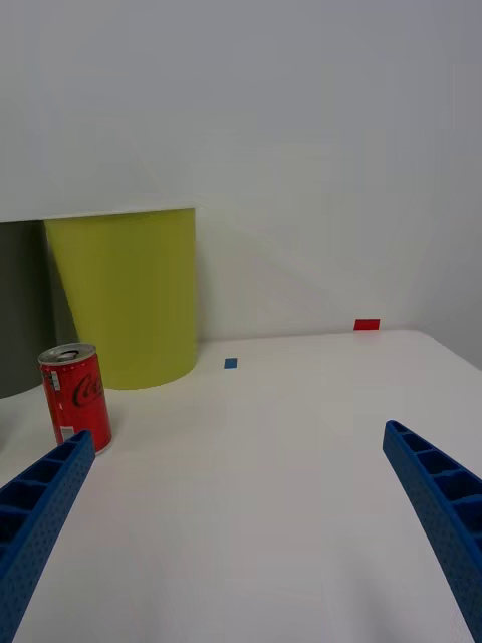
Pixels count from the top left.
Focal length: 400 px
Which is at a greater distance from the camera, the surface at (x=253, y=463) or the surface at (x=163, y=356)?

surface at (x=163, y=356)

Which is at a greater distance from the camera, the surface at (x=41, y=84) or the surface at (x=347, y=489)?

surface at (x=41, y=84)

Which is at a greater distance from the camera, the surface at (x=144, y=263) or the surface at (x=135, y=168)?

surface at (x=135, y=168)

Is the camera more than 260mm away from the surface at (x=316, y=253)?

Yes

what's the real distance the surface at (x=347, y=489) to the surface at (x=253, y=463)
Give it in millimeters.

88

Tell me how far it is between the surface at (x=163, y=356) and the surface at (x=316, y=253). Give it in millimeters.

306

